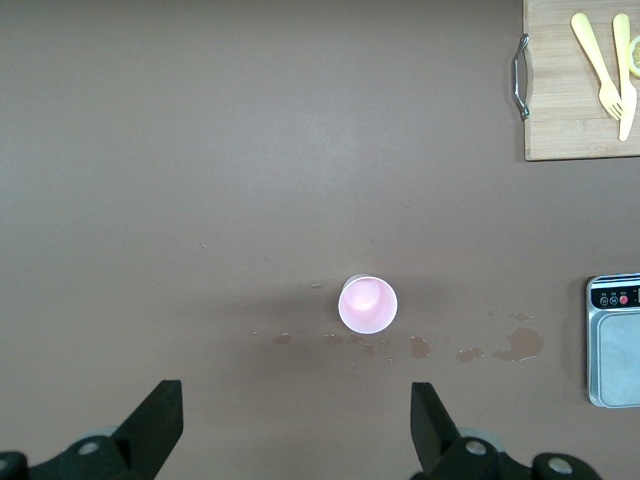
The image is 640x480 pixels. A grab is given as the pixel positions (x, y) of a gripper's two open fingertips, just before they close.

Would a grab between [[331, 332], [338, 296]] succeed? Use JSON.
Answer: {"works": false, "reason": "slips"}

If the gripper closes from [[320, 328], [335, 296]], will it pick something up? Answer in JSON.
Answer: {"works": false, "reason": "slips"}

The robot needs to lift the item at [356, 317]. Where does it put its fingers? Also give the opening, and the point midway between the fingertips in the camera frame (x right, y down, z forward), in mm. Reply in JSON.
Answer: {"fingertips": [[353, 340], [363, 302]], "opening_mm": 59, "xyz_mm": [51, 112, 563]}

